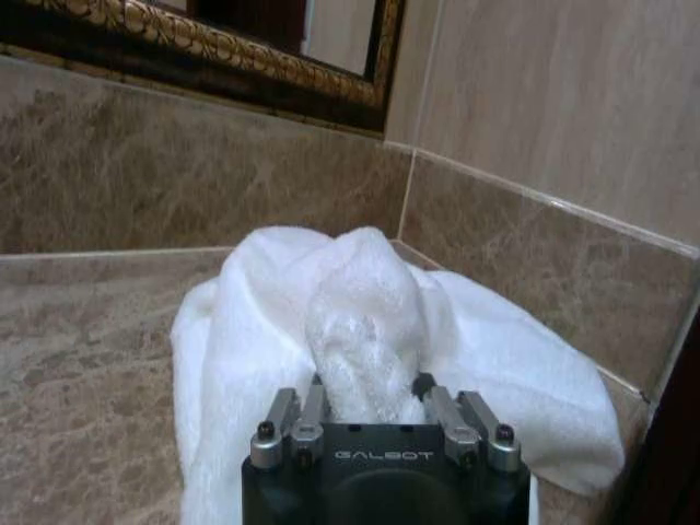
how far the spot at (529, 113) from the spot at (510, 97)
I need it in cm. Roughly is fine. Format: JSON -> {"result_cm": 3}
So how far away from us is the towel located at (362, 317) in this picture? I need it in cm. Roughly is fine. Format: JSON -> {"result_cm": 18}
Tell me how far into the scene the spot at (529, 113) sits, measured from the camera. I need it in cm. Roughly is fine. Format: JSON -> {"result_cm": 44}
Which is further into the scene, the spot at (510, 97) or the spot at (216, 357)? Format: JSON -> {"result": "spot at (510, 97)"}
